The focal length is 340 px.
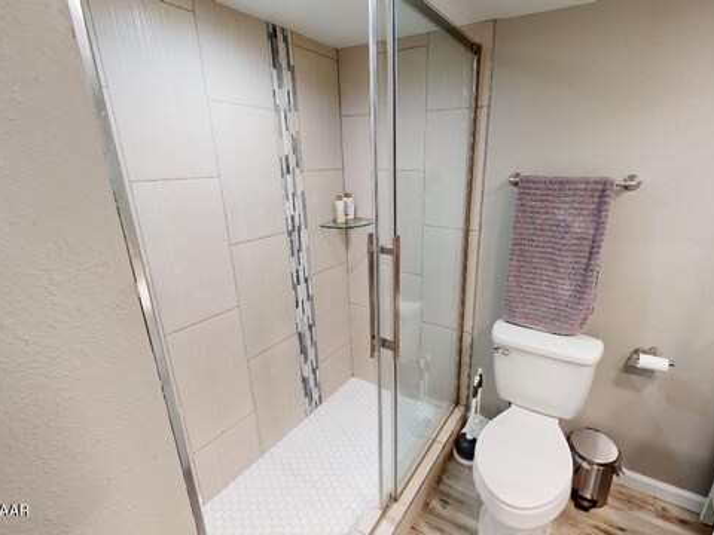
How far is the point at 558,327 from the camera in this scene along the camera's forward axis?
1.35 metres

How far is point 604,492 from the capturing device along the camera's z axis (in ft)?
4.42

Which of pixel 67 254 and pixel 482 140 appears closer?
pixel 67 254

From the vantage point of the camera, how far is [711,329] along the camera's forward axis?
1133 millimetres

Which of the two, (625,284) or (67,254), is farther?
(625,284)

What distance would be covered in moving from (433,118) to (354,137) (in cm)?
62

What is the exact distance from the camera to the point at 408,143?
4.02 feet

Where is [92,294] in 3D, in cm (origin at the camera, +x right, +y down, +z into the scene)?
(-30, 3, 45)

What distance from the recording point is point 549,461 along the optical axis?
3.81 ft

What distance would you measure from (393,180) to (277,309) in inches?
39.9

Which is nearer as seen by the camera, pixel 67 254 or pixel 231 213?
pixel 67 254

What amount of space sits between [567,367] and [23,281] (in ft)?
5.10

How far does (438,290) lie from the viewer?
164 cm

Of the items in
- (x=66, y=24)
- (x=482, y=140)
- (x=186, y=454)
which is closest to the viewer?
(x=66, y=24)

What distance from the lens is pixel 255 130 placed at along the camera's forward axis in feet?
5.08

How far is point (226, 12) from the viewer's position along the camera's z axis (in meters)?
1.37

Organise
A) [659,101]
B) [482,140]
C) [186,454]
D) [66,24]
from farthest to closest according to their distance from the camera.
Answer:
1. [482,140]
2. [659,101]
3. [186,454]
4. [66,24]

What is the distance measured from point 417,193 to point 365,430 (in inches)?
53.0

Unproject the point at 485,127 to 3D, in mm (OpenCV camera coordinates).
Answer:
(588, -631, 1468)

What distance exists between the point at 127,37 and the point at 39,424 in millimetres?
1189

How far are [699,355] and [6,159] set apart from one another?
191 centimetres

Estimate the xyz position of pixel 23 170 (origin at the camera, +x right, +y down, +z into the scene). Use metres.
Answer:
(-0.33, -0.10, 0.39)

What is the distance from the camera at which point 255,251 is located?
164 cm
